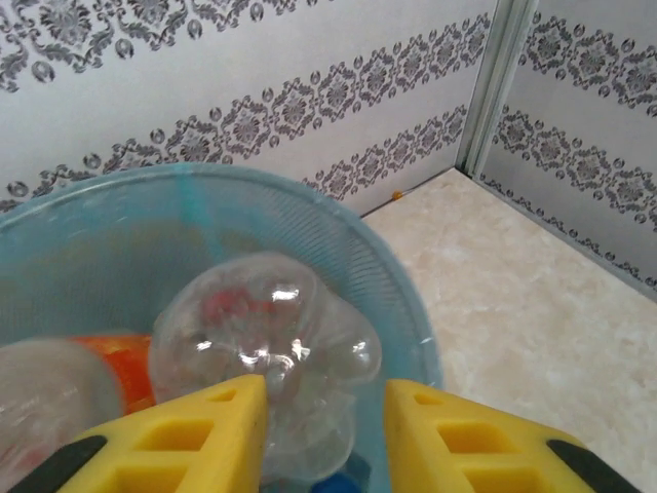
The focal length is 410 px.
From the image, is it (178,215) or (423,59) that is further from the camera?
(423,59)

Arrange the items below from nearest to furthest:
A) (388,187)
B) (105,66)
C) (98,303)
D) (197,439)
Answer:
1. (197,439)
2. (98,303)
3. (105,66)
4. (388,187)

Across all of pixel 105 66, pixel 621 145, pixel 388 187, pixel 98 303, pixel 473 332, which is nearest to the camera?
pixel 98 303

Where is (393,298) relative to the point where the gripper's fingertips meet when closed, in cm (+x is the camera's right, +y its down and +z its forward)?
(3.4, -1.1, 10.2)

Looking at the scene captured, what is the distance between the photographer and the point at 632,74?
47.2 centimetres

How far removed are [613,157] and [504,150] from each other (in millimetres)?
163

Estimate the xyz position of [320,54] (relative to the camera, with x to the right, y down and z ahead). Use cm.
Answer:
(-0.1, -20.4, 42.2)

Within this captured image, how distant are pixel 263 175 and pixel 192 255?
0.075 meters

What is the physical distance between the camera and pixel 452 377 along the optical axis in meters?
0.450

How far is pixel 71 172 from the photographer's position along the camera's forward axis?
13.48 inches

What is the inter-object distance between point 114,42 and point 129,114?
0.058 metres

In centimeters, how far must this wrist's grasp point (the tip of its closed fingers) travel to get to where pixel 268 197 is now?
17.1

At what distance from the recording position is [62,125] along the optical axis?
0.317m

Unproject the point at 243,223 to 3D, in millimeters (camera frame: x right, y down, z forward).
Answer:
(-50, -17, 259)

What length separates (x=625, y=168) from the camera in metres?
0.526

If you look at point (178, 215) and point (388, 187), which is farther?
point (388, 187)

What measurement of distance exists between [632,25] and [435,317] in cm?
39.9

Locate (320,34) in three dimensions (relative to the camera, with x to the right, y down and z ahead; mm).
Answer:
(-1, -218, 406)

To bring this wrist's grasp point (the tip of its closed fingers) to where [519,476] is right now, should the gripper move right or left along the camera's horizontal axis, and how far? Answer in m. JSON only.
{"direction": "right", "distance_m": 0.028}

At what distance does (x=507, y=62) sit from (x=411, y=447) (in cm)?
64.3

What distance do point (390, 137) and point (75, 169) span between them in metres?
0.397

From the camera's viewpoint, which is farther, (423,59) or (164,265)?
(423,59)

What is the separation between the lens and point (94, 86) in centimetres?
31.4

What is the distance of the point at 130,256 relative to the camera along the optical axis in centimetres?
26.2

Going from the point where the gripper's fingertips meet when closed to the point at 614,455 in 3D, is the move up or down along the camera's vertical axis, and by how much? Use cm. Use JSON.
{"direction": "down", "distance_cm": 16.8}

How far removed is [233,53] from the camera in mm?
365

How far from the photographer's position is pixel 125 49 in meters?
0.311
